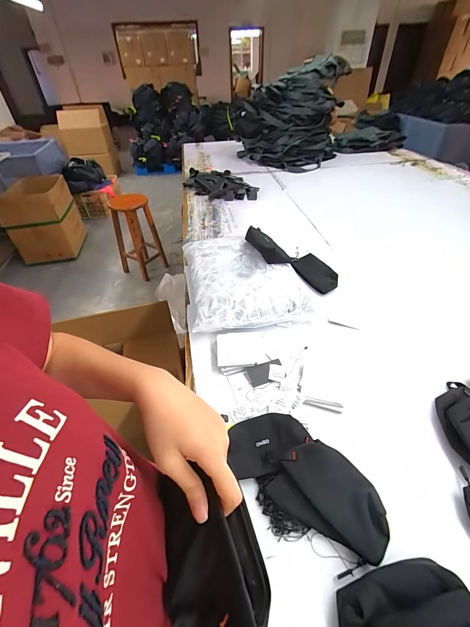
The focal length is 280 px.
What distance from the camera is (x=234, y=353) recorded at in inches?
27.43

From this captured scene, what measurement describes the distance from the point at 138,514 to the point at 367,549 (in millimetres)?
387

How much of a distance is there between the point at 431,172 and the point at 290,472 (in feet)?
8.09

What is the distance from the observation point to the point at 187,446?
0.24 metres

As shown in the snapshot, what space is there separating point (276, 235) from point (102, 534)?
1.41 m

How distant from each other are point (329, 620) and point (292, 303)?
61.1 cm

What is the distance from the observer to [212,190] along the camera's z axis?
169.2 cm

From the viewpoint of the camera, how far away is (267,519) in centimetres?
46.4

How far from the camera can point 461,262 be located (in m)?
1.92

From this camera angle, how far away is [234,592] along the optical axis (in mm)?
211

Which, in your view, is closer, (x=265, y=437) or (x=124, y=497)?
(x=124, y=497)

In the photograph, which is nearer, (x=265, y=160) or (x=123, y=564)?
(x=123, y=564)

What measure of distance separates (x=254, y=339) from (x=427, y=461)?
1.423ft

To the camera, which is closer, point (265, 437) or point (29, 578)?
point (29, 578)

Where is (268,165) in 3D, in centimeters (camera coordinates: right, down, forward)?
(26.9, -118.1, 222.2)

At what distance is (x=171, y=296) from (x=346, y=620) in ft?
4.31

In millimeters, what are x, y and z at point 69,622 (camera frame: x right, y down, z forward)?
(-91, 170, 153)

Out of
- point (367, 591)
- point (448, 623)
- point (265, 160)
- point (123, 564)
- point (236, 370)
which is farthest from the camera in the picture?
point (265, 160)

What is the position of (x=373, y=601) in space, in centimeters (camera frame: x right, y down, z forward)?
(18.1, 37.7, 36.5)

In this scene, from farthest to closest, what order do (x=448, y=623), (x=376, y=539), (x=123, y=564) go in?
1. (x=376, y=539)
2. (x=448, y=623)
3. (x=123, y=564)

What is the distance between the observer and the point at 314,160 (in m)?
2.27

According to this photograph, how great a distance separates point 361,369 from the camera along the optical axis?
713mm

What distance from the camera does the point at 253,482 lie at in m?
0.50
